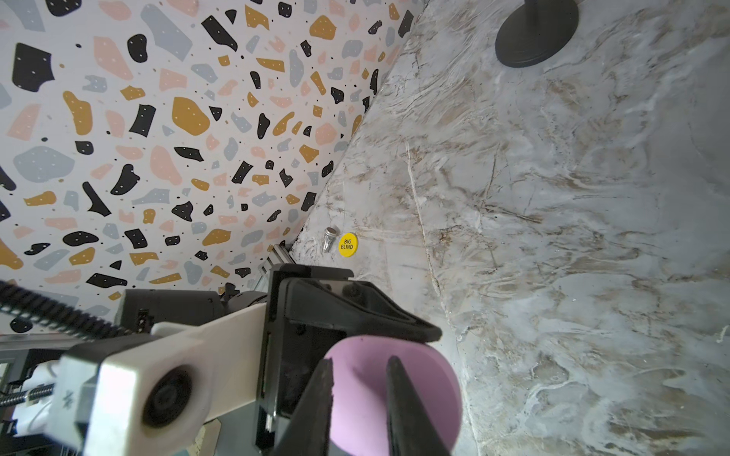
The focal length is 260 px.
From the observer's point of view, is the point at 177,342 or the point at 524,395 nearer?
the point at 177,342

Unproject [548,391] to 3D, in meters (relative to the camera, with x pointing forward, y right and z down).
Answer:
(0.310, 0.229, 0.187)

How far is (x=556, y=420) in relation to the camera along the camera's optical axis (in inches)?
11.77

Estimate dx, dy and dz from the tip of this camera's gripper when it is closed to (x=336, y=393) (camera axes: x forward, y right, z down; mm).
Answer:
(6, -10, 11)

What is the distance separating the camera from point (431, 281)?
429mm

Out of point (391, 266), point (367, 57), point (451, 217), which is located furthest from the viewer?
point (367, 57)

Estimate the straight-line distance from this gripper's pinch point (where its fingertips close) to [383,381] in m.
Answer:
0.010

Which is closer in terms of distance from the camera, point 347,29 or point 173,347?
point 173,347

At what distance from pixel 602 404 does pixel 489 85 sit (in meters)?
0.454

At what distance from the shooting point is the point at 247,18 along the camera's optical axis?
467 mm

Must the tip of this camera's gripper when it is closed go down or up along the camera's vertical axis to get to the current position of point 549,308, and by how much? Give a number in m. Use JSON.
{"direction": "down", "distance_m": 0.048}

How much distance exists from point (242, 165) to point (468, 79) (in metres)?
0.498

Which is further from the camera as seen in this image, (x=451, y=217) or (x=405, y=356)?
(x=451, y=217)

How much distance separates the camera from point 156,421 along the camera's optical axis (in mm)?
90

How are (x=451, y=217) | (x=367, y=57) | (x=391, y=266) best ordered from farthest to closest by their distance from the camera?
(x=367, y=57) → (x=391, y=266) → (x=451, y=217)

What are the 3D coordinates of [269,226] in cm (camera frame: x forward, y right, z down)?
(68.6, -24.3, 0.1)

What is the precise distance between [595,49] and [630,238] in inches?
10.44

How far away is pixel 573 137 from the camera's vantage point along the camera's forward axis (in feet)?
1.180

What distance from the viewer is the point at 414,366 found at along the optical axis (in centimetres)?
9.9

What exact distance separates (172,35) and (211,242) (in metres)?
0.383

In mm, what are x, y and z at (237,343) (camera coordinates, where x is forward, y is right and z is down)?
(138, -66, 59)

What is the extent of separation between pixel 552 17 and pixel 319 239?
570mm

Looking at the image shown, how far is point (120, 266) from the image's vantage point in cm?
51.9

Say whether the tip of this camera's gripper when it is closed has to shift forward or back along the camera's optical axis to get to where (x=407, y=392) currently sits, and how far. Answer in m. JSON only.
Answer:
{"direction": "back", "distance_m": 0.020}

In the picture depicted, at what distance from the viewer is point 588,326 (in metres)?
0.302

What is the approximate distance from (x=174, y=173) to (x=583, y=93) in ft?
2.327

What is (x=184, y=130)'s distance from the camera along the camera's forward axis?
48.6 centimetres
